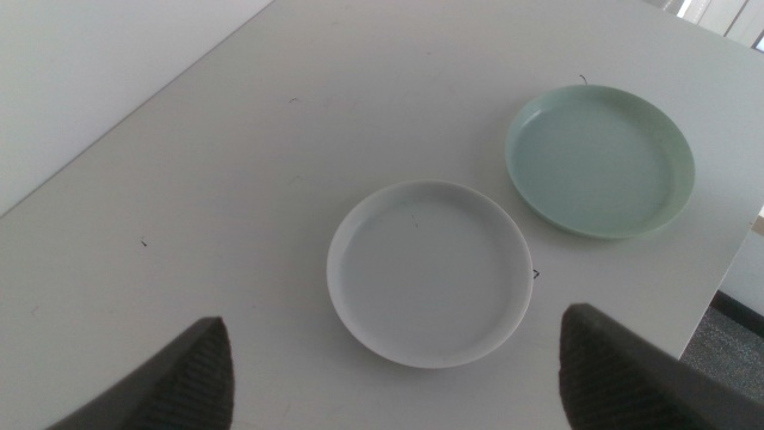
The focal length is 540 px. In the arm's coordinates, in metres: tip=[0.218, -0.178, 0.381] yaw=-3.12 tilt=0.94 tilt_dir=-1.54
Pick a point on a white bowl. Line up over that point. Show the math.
White bowl: at (431, 274)
Where the gripper would land: below the picture
Offset right in the picture ~ 0.035 m
Offset up in the picture ~ 0.195 m
Picture right, in the arm's axes = (cos(yaw), sin(yaw)) = (cos(-3.12), sin(-3.12)) = (-1.000, -0.022)
Picture up, in the arm's axes = (-sin(yaw), cos(yaw)) = (0.022, -1.000)
Move = offset right * picture right + offset up * picture up = 0.035 * (-1.000, -0.022) + 0.195 * (0.022, -1.000) = (-0.031, -0.196) m
New position = tip + move = (0.218, -0.178) + (-0.031, -0.196) = (0.187, -0.374) m
Distance to move = sqrt((-0.031)**2 + (-0.196)**2) = 0.198 m
Lined up to begin with (within 0.02 m)? 0.198 >= 0.02, so no
